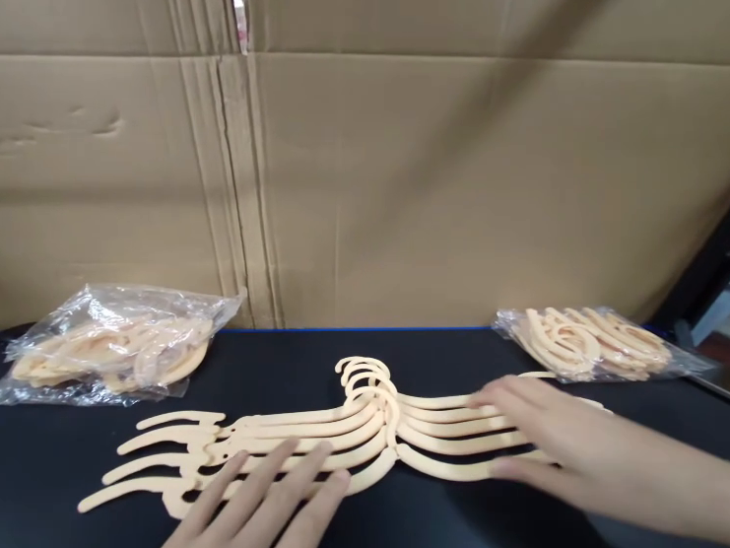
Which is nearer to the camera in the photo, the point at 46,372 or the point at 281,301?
the point at 46,372

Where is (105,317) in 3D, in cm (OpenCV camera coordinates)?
(-29.7, 6.6, 33.6)

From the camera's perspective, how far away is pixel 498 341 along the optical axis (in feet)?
1.536

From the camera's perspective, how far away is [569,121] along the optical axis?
0.361m

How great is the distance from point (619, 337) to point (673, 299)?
0.685ft

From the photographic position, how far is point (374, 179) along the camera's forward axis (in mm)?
368

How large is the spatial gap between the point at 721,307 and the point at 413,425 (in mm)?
2231

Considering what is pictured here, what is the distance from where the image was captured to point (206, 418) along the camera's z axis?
28.0cm

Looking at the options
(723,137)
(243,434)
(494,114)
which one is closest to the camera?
(243,434)

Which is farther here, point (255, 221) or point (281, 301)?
point (281, 301)

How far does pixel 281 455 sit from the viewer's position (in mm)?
217

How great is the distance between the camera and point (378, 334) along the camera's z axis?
1.647 feet

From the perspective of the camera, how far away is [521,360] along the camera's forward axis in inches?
17.17

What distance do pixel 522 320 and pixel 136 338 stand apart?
52.7 centimetres

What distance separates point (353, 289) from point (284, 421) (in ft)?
0.749

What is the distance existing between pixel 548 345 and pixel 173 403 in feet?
1.435

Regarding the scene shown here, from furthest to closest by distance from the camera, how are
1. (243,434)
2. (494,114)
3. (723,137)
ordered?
1. (723,137)
2. (494,114)
3. (243,434)

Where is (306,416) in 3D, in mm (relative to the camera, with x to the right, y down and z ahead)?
(-56, 176, 287)

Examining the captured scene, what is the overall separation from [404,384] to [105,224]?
0.488 m

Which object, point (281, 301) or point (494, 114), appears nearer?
point (494, 114)

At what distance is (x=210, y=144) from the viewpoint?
0.346 m

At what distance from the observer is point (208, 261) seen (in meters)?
0.409

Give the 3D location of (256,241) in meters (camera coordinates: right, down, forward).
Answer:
(-0.141, -0.055, 0.393)
